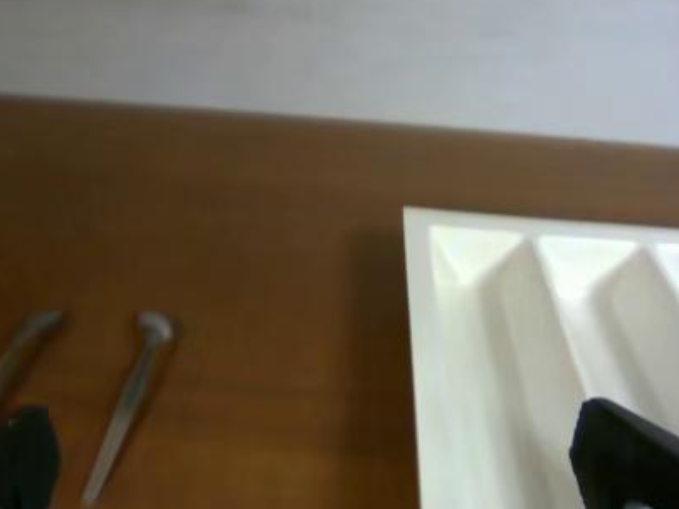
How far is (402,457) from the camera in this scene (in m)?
0.310

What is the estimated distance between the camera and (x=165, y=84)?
616mm

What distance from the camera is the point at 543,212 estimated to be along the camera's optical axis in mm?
508

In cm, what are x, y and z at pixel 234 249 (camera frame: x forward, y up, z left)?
(44.0, 0.4, 8.5)

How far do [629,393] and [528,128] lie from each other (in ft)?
1.169

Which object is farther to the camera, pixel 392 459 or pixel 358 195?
pixel 358 195

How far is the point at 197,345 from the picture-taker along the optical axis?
36.1 cm

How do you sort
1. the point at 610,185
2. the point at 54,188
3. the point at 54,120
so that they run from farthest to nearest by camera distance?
1. the point at 54,120
2. the point at 610,185
3. the point at 54,188

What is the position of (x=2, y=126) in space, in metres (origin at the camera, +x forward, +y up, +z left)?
(0.572, 0.139, 0.367)

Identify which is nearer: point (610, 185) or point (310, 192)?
point (310, 192)

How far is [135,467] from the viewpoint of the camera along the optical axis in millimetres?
293

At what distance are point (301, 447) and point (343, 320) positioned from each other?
0.103m

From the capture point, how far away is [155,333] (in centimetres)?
36.5

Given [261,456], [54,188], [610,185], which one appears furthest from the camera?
[610,185]

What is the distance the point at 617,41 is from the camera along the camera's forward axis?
56.1 centimetres

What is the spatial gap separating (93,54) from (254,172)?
25.3cm

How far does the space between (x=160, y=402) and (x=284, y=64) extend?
1.326ft

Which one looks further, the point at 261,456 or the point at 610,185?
the point at 610,185

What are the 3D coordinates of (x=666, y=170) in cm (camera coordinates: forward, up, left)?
(58.1, 8.9, -34.4)

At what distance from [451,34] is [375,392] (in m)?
0.398

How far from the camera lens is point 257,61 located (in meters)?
0.595

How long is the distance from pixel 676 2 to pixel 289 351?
0.508 meters

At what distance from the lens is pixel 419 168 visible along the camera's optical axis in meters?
0.555
